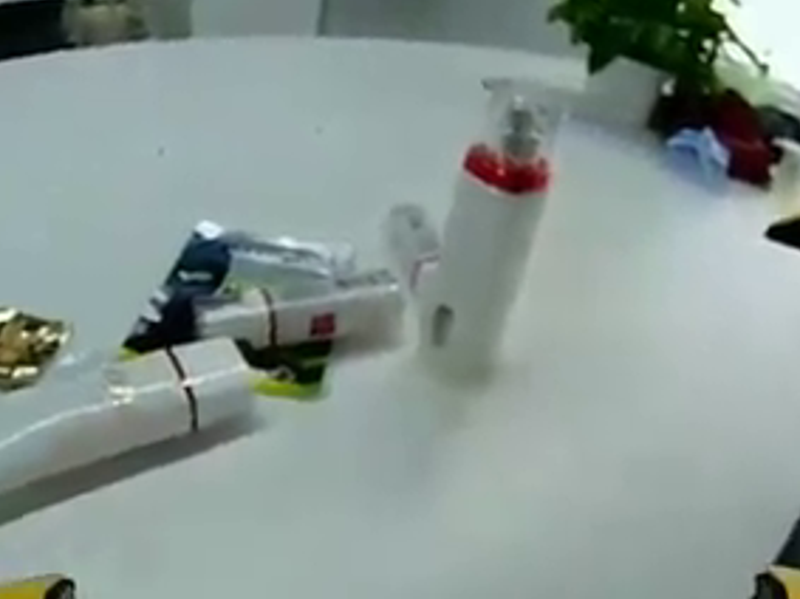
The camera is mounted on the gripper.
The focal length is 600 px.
1. I'm wondering whether the white bottle seen at column 498, row 199 is less wide than 0.07 meters. Write 1 for yes and 0 for no.
1
2. Straight-line distance, the potted plant seen at column 651, row 26 to the white bottle seen at column 498, row 199?
Roughly 0.796 meters
